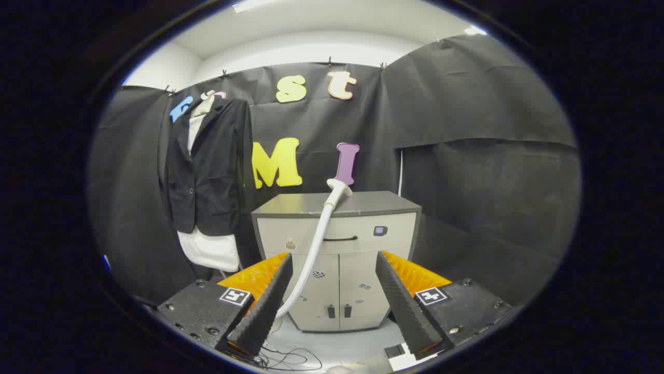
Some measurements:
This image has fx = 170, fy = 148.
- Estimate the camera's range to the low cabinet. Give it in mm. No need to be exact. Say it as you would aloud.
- Five hundred ten millimetres
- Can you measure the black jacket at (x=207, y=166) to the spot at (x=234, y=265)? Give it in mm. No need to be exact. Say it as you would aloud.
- Four hundred fifty-one millimetres
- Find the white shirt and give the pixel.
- (x=209, y=249)
